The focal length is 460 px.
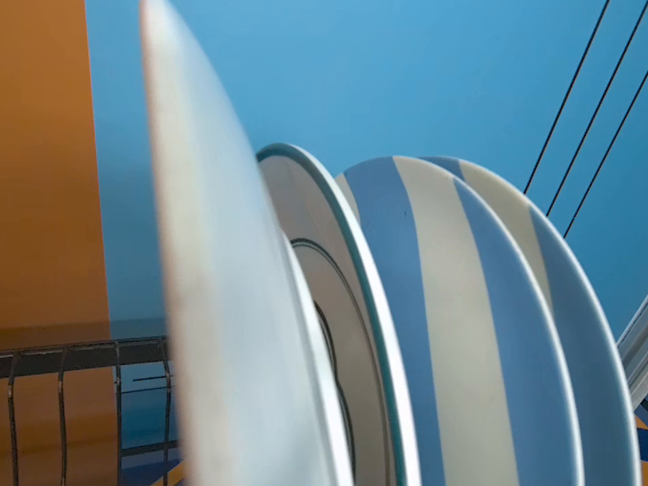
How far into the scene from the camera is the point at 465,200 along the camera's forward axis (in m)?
0.15

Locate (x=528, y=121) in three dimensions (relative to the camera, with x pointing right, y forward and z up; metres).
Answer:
(0.157, 0.350, 0.086)

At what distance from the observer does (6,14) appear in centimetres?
22.1

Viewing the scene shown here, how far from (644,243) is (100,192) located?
0.52m

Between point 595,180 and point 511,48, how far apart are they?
16.7 centimetres

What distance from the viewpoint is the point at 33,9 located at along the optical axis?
0.22m

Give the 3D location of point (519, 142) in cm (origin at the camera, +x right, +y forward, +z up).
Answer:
(15.4, 35.8, 7.2)

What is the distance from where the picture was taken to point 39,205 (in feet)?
0.88

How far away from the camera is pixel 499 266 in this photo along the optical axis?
0.13m

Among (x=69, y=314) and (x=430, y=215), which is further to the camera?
(x=69, y=314)

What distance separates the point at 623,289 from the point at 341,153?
15.92 inches

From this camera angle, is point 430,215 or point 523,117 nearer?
point 430,215

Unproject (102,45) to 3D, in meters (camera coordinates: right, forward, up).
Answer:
(-0.111, 0.239, 0.092)

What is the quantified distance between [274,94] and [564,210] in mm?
290

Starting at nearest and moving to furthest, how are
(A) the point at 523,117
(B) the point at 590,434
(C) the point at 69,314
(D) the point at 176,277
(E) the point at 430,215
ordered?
(D) the point at 176,277 → (B) the point at 590,434 → (E) the point at 430,215 → (C) the point at 69,314 → (A) the point at 523,117

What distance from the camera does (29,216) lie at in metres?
0.27

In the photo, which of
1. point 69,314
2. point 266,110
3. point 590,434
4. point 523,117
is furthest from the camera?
point 523,117

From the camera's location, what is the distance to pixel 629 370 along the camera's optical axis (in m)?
0.57

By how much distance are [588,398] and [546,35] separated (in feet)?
0.91

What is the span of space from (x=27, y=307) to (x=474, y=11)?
1.092ft

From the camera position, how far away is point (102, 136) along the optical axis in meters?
0.26

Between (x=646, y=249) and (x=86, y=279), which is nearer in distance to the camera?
(x=86, y=279)

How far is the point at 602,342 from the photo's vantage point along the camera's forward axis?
116mm
